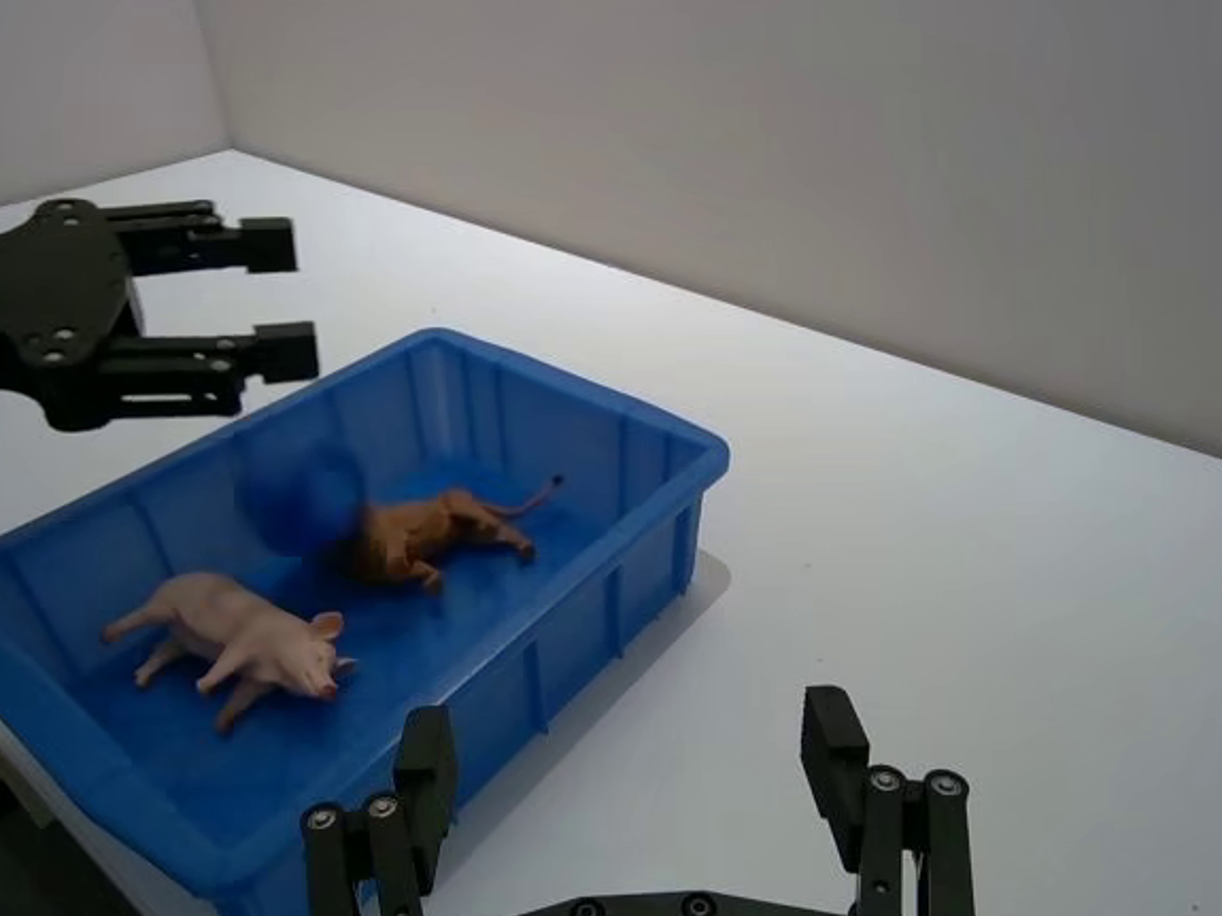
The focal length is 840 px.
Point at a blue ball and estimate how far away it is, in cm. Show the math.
Position in the image: (298, 496)
Opposite edges: (239, 503), (364, 498)
Size in pixels = sqrt((364 - 239)^2 + (503 - 498)^2) = 125 px
Actual size ≈ 5.8 cm
Depth = focal length * actual size / size in pixels = 840 * 5.8 / 125 = 39.0 cm
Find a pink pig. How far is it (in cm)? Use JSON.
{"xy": [217, 621], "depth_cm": 31.7}
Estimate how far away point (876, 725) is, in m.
0.32
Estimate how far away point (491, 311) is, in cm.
59.8
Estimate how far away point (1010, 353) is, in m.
0.52
